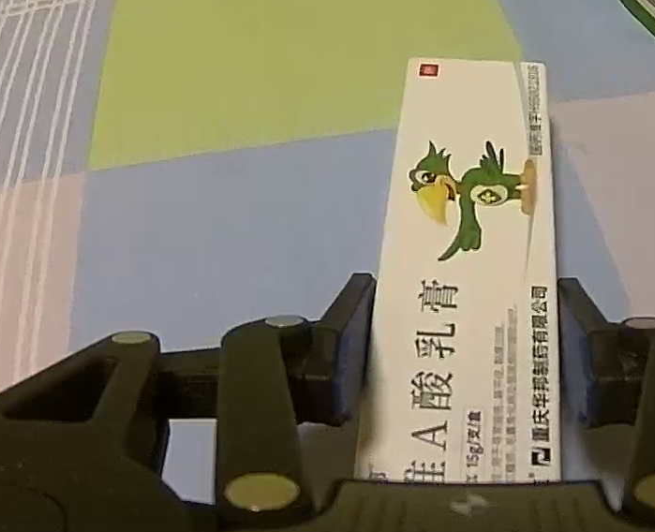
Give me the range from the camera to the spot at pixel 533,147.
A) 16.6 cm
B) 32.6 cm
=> A
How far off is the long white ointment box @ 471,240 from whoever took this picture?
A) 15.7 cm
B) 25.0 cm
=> A
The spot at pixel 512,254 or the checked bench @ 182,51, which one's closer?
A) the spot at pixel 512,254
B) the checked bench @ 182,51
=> A
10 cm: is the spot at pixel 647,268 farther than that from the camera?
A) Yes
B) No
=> A
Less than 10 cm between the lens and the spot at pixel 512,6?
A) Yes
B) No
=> B
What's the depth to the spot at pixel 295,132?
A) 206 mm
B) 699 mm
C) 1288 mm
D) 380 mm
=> A
